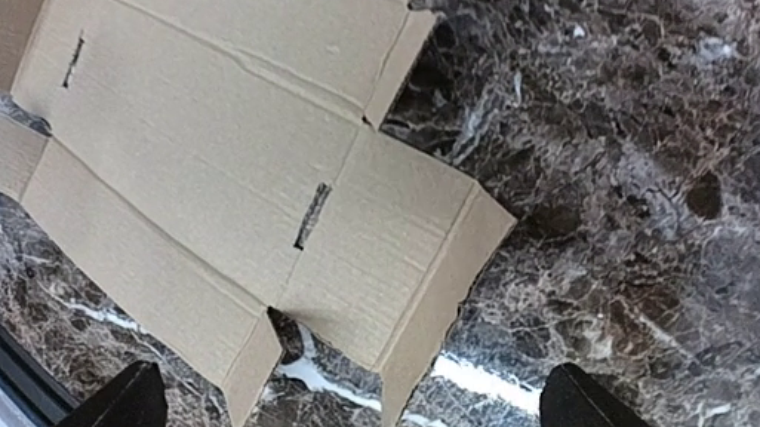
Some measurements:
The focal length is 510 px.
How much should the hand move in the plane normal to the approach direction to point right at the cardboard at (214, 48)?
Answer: 2.6 in left / 1.1 in up
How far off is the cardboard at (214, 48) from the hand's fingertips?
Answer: 7.0 in
